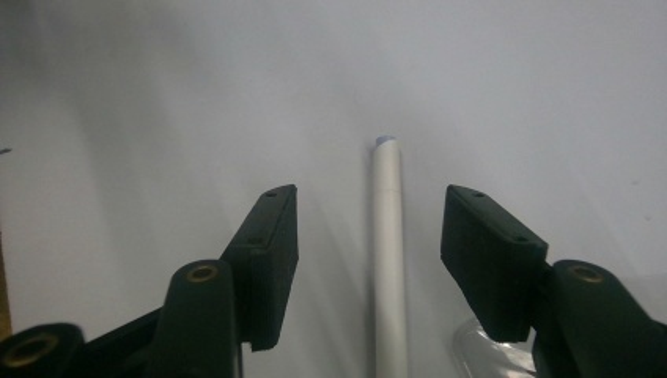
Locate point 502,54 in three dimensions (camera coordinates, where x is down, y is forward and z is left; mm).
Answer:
(-81, 203, -101)

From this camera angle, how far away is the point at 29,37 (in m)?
0.178

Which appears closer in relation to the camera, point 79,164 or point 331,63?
point 79,164

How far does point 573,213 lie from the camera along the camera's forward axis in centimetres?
17.4

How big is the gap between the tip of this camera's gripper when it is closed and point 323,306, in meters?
0.057

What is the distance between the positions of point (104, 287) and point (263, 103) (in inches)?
4.35

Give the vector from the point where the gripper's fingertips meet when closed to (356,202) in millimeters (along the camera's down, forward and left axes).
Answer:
(-2, 52, -2)

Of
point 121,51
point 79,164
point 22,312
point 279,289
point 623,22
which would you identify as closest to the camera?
point 279,289

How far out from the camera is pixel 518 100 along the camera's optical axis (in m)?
0.193

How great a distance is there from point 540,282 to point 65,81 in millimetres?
218

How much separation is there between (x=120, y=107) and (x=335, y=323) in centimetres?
14.7

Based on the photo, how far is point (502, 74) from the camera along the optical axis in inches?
7.79

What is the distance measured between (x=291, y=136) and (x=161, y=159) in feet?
0.208

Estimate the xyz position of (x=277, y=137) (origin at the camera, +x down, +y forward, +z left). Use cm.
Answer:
(-2.6, 17.2, 2.8)

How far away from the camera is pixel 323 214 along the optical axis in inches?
6.35

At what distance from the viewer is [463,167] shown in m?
0.176

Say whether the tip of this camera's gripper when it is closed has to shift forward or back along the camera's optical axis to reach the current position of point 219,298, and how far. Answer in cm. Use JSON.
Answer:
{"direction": "back", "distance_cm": 5.1}

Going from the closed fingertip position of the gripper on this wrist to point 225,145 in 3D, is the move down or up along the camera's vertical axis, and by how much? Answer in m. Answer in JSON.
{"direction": "up", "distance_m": 0.030}

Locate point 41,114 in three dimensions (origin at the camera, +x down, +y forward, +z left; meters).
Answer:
(-0.037, 0.165, 0.142)

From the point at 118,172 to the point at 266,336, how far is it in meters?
0.128

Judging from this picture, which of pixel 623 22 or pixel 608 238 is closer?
pixel 608 238

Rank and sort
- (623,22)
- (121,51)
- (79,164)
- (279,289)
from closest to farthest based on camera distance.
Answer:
(279,289) < (79,164) < (121,51) < (623,22)

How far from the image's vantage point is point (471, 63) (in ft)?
0.650

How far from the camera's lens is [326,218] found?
0.161m

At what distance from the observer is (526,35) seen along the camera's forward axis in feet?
0.686

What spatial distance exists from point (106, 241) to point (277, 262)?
0.370 feet

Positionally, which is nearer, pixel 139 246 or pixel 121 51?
pixel 139 246
